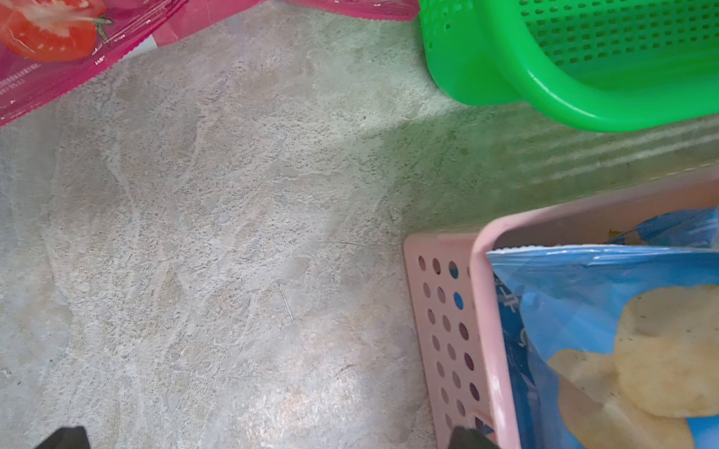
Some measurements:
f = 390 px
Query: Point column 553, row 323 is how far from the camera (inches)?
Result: It's roughly 6.9 inches from the lens.
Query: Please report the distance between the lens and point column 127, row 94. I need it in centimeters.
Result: 19.0 centimeters.
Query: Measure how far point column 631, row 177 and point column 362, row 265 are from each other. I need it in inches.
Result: Around 8.4 inches, point to point.
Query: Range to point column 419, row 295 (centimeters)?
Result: Estimated at 24.6 centimeters.
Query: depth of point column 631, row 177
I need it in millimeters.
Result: It's 331 millimeters away.
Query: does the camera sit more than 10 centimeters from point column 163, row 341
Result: Yep
